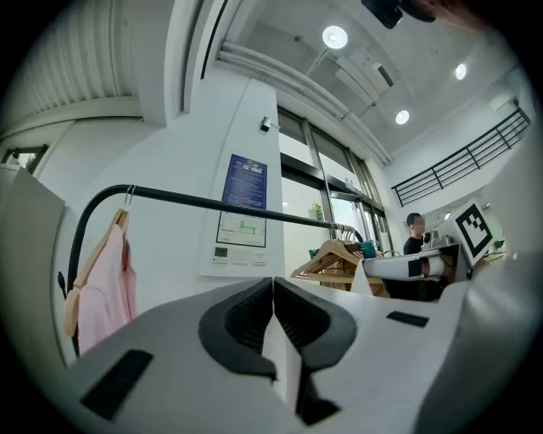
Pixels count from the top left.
Q1. Which sits closer to the camera, the spot at pixel [271, 133] or the rail at [213, 204], in this frame? Answer N/A if you can't see it.
A1. the rail at [213, 204]

Q2. What's the depth of the spot at pixel [344, 138] in this frame in metres?
A2. 3.05 m

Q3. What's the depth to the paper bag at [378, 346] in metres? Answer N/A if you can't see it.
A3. N/A

Q4. Say which is nearer to the lens: the spot at pixel [275, 136] or the spot at pixel [308, 105].
A4. the spot at pixel [275, 136]

